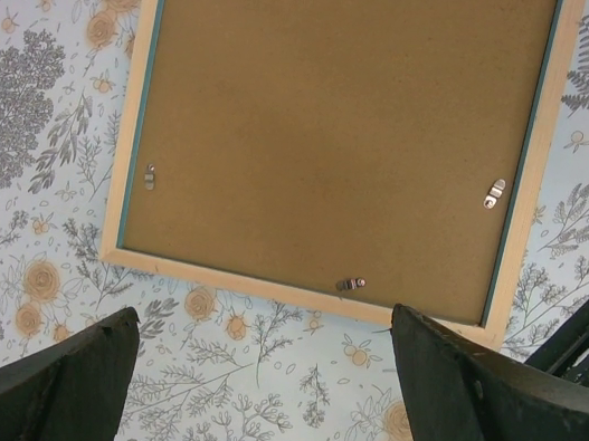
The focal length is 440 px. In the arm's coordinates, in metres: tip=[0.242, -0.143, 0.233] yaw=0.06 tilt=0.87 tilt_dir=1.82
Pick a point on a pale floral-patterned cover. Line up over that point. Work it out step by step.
Pale floral-patterned cover: at (266, 418)
Where the gripper would land: (322, 281)
Offset right in the picture ≈ -0.048 m
Offset up in the picture ≈ -0.120 m
Picture right, in the arm's axes = (cos(yaw), sin(yaw)) = (cos(0.06), sin(0.06)) = (0.998, 0.060)
Picture up, in the arm's axes = (-sin(yaw), cos(yaw)) = (-0.060, 0.998)
Move = offset right · picture right + offset up · picture up = -0.048 · (0.998, 0.060) + (-0.120) · (-0.060, 0.998) = (-0.041, -0.123) m
Goal = tip + move = (0.242, -0.143) + (-0.041, -0.123) = (0.201, -0.266) m
Distance to move = √((-0.041)² + (-0.123)²) = 0.130 m
Lined up before moving (within 0.02 m)? 0.130 ≥ 0.02, so no
